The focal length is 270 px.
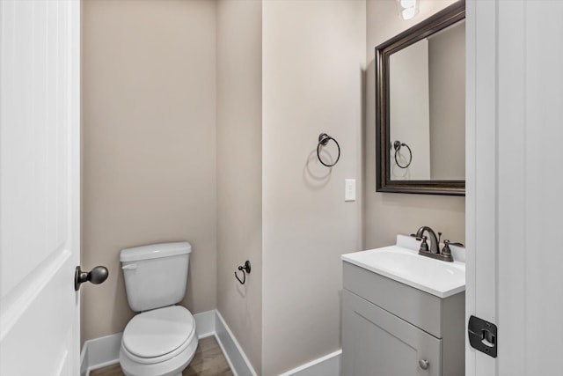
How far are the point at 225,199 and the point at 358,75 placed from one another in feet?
4.03

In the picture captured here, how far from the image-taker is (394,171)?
1.56 metres

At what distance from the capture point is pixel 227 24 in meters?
1.87

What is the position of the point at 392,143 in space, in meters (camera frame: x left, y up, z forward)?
(-0.65, 0.26, 1.56)

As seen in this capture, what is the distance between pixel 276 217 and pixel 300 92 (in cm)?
70

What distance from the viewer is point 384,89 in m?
1.58

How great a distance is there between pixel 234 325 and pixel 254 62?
5.40ft

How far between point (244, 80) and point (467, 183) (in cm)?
133

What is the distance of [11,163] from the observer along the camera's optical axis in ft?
1.13

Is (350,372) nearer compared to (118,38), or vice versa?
(350,372)

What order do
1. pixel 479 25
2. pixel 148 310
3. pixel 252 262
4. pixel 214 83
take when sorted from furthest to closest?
pixel 214 83 > pixel 148 310 > pixel 252 262 > pixel 479 25

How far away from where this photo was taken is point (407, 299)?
3.35 ft

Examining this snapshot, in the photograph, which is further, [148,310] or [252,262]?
[148,310]

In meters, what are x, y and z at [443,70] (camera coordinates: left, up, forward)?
(-0.81, 0.58, 1.33)

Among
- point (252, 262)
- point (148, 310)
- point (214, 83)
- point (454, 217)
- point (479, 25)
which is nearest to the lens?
point (479, 25)

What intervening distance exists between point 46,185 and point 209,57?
192 cm

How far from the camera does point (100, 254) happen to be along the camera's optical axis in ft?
5.86

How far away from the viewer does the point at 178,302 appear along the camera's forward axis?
193 cm

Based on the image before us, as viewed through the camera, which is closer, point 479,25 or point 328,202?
point 479,25

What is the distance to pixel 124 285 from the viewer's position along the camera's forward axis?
1.87 metres

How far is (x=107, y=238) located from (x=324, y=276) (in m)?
1.46

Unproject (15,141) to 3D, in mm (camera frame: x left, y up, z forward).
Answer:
(354, 62, 355)

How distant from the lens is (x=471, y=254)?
595mm
